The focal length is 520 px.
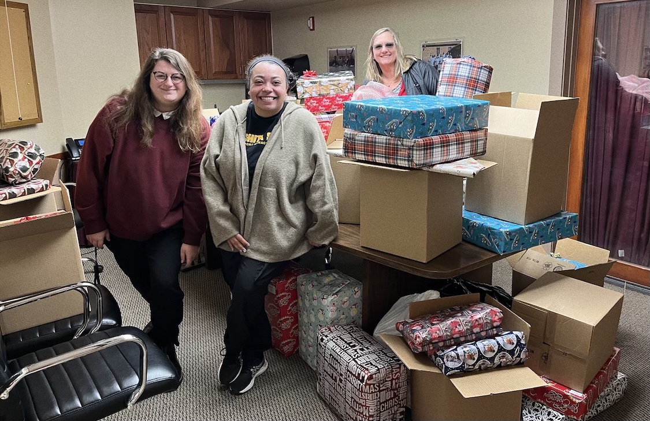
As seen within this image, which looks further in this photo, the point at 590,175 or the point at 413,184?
the point at 590,175

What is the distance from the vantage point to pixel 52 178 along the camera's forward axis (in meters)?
2.47

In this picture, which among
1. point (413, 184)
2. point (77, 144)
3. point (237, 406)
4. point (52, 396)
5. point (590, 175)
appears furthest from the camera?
point (77, 144)

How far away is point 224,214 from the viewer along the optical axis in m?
2.10

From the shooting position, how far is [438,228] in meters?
1.84

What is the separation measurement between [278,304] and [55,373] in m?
1.05

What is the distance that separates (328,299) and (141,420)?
0.88 meters

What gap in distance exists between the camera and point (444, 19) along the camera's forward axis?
4.17m

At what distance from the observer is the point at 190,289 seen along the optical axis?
3324 millimetres

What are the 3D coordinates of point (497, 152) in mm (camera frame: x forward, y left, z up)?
(1957, -646, 218)

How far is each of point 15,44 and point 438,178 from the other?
3.36m

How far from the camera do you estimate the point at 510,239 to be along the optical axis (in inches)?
74.4

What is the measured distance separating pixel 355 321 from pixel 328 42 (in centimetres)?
387

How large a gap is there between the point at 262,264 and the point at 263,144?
19.1 inches

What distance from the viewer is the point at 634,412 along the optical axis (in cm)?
205

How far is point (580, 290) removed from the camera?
80.4 inches

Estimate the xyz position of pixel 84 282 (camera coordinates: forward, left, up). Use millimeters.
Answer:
(1786, 822, -246)

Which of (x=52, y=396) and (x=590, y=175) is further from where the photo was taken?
(x=590, y=175)

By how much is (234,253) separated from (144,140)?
593 millimetres

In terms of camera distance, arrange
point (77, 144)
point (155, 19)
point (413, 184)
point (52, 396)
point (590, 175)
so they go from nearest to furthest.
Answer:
point (52, 396), point (413, 184), point (590, 175), point (77, 144), point (155, 19)

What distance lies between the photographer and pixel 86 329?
1.91 metres

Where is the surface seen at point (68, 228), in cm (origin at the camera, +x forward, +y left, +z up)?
(206, 101, -7)
